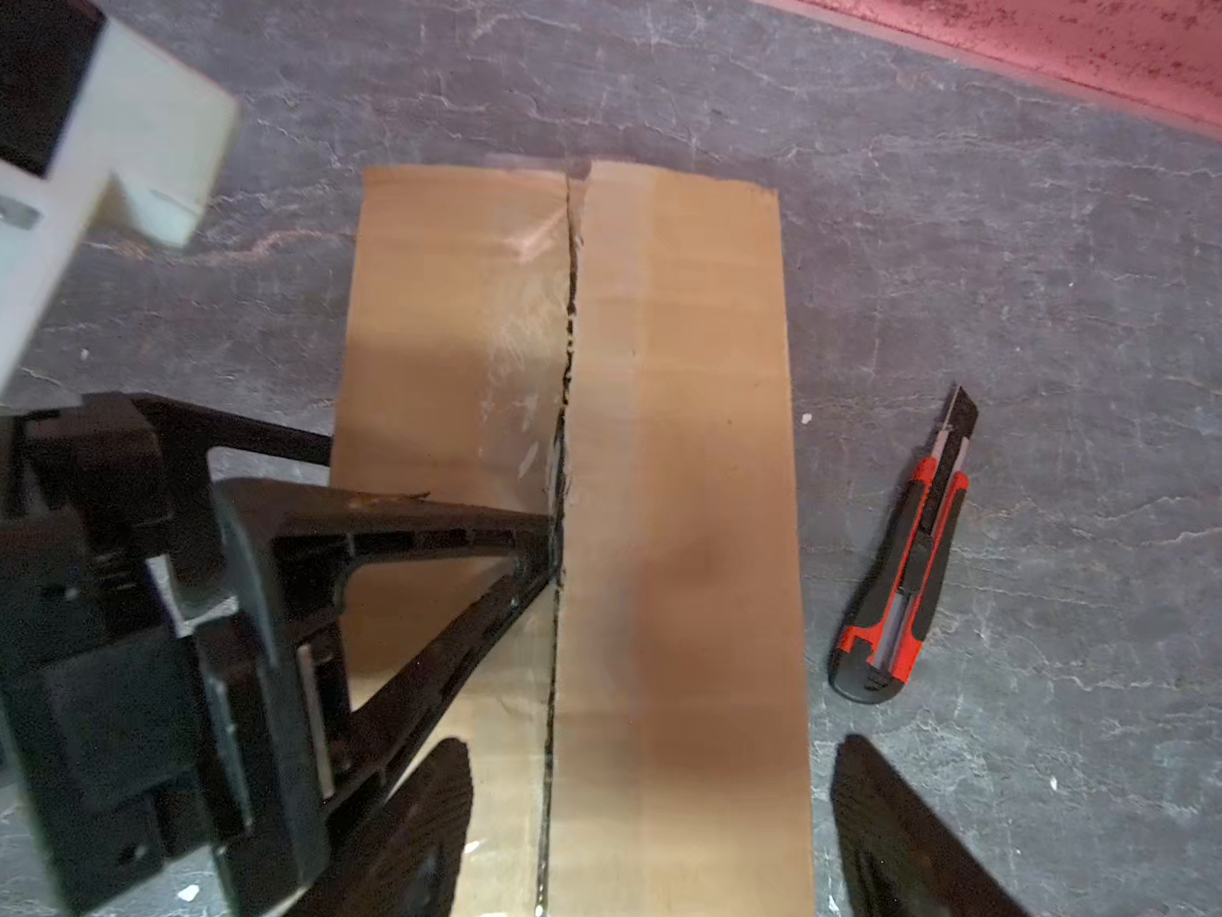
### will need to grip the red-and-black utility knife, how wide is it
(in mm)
35

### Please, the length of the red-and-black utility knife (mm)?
159

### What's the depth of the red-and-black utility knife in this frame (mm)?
299

